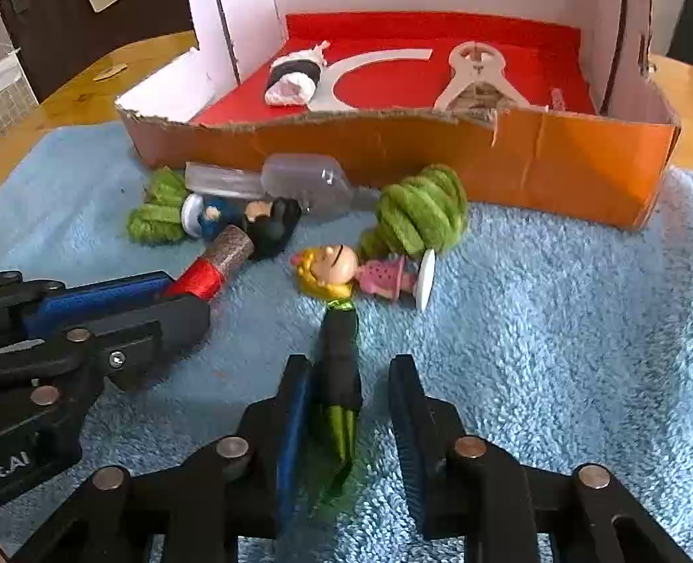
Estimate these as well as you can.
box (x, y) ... (551,172)
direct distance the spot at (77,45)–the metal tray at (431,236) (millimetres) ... not in this picture
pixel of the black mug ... no black mug in view
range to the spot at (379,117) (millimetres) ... 130
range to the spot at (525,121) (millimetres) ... 118
